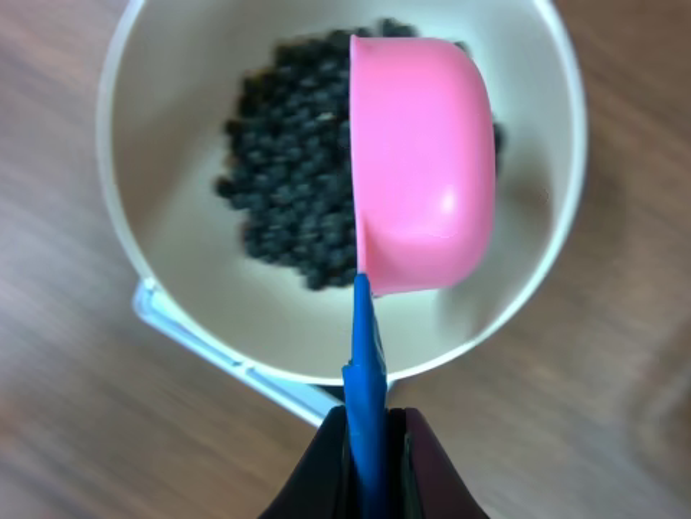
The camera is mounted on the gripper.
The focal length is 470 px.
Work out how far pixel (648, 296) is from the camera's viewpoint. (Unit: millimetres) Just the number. 245
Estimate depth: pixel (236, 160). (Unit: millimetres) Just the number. 215
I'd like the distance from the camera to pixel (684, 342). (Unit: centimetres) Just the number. 24.6
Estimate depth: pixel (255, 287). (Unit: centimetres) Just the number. 21.6
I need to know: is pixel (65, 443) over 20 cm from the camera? Yes.
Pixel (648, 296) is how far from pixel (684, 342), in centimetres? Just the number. 3.4
